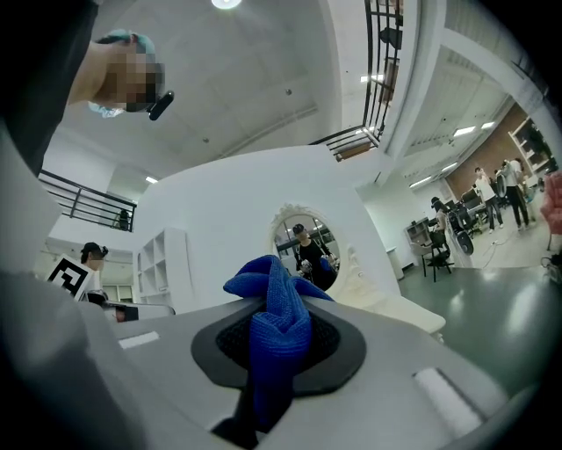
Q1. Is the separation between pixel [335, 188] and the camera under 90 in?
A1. Yes

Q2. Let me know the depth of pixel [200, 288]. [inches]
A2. About 44.3 in

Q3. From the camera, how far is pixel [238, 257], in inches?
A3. About 40.9 in

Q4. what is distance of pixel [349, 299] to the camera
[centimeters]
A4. About 69.8 cm

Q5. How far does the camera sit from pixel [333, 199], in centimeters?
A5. About 89.5 cm

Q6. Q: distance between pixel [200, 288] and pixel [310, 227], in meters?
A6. About 1.178 m

